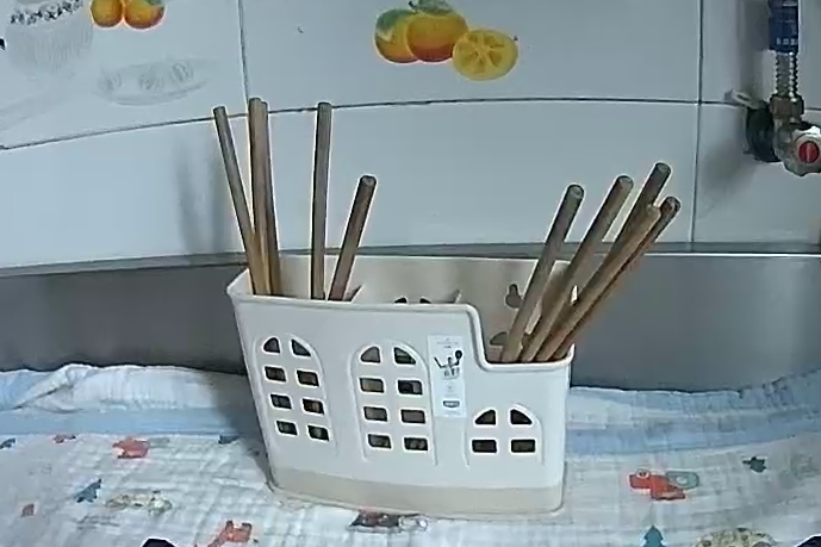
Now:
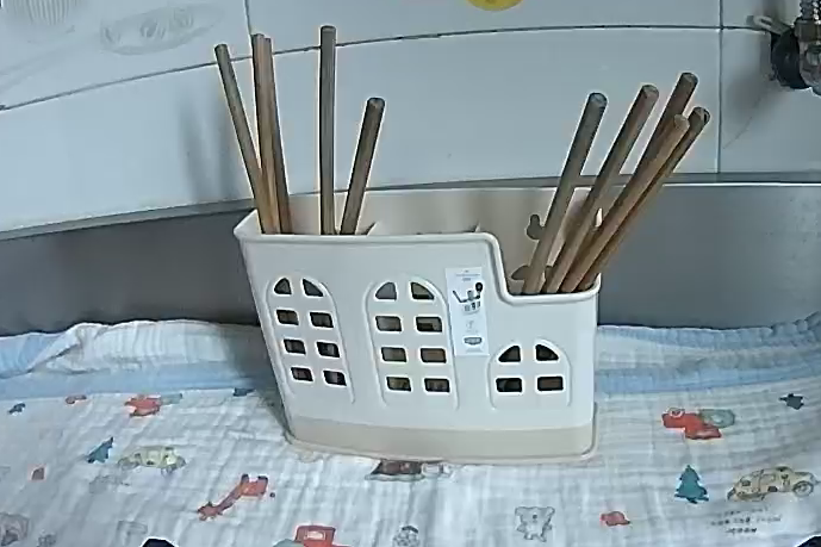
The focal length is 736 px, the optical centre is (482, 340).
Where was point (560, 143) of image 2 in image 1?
[540, 217]
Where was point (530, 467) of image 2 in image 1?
[502, 523]
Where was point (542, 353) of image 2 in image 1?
[516, 417]
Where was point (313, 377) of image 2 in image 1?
[298, 431]
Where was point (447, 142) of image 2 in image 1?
[431, 204]
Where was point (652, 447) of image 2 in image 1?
[618, 506]
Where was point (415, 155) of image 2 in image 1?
[400, 216]
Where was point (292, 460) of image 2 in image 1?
[275, 508]
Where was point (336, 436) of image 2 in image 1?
[318, 487]
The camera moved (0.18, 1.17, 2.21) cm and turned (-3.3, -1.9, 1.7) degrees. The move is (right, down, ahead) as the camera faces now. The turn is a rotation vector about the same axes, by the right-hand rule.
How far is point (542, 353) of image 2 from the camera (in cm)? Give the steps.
In image 1: (516, 417)
Lens distortion: small
With the camera's turn undone = (516, 417) rotated by (3.3, 1.9, -1.7) degrees = (542, 373)
Disparity in y = 373 − 353 = 20 px
Pixels from centre = 373 − 340 = 33 px
Depth = (focal length × move down − pixels from centre × move ahead) / disparity = (736 × 1.17 − 33 × 2.21) / 20 = (861.12 − 72.93) / 20 = 788.19 / 20 = 39.4 cm
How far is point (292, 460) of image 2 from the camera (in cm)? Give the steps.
In image 1: (275, 508)
Lens distortion: too large to triangulate
Estimated depth ≈ 43.2 cm
